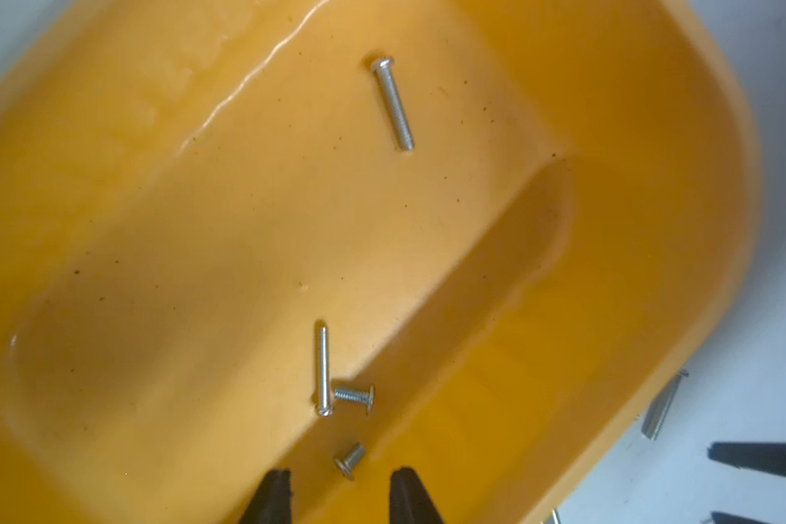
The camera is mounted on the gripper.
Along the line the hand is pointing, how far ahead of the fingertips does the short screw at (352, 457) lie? Roughly 0.051 meters ahead of the tips.
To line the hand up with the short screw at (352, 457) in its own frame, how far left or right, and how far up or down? It's 0.003 meters right and 0.055 meters down.
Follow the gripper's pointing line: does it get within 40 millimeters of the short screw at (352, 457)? No.
